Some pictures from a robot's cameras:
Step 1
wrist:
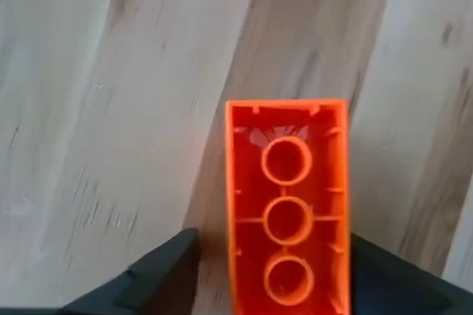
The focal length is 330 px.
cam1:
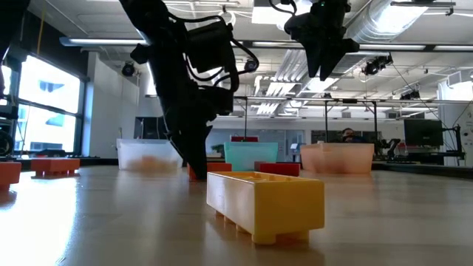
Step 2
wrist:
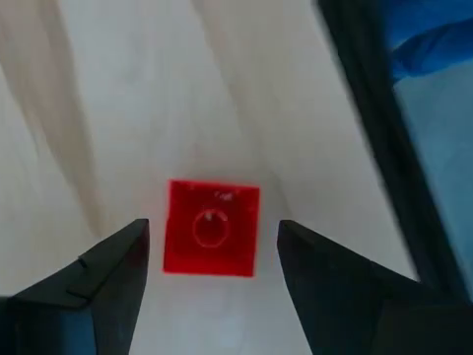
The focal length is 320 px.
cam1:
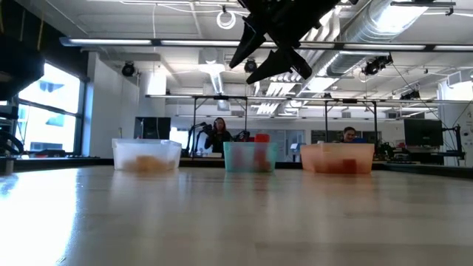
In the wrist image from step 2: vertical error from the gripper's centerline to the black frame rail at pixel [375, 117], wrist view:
up 1.3 inches
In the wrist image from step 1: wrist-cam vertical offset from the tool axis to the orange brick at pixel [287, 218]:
up 0.7 inches
